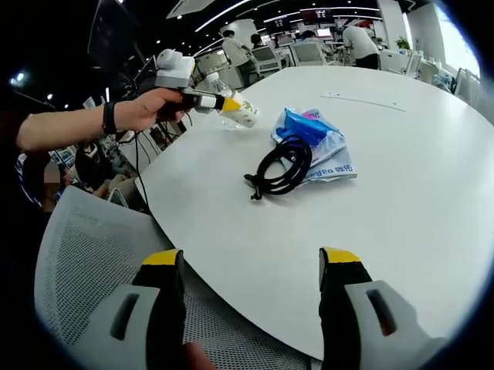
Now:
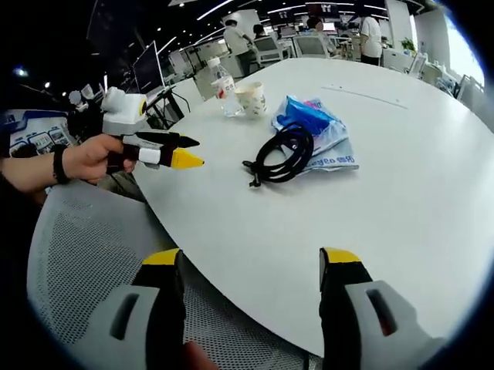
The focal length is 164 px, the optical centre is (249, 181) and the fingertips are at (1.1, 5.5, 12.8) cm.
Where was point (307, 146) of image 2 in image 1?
[305, 157]
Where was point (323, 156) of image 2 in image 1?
[321, 166]
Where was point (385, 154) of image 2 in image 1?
[383, 159]
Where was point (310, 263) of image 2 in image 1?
[310, 270]
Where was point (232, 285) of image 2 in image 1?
[233, 292]
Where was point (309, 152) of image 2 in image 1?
[307, 164]
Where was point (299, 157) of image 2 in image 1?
[298, 169]
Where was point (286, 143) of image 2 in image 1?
[286, 155]
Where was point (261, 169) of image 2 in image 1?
[262, 182]
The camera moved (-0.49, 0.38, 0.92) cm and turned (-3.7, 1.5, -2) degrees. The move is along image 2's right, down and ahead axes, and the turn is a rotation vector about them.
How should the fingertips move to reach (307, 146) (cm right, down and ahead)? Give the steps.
Match in image 1: (305, 157)
Lens distortion: small
Without the rotation = (305, 157) rotated by (3.7, -1.5, 2) degrees = (302, 148)
Shift in x = 302 - 307 = -5 px, too small to triangulate
Estimated depth ≈ 21.6 cm
Right of the camera ≈ 8.1 cm
Down from the camera ≈ -5.0 cm
Offset = (right, down, depth) - fingertips = (8.1, -5.0, 21.6) - (1.1, 5.5, 12.8) = (7.0, -10.5, 8.8) cm
Between the fingers? no
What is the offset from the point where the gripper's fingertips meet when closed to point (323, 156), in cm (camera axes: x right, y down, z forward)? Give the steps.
Match in image 1: (321, 166)
Lens distortion: small
Without the rotation = (321, 166) rotated by (3.7, -1.5, 2) degrees = (317, 158)
Shift in x = 317 - 323 = -6 px, too small to triangulate
Estimated depth ≈ 23.4 cm
Right of the camera ≈ 11.4 cm
Down from the camera ≈ -4.0 cm
Offset = (right, down, depth) - fingertips = (11.4, -4.0, 23.4) - (1.1, 5.5, 12.8) = (10.3, -9.5, 10.6) cm
Between the fingers? no
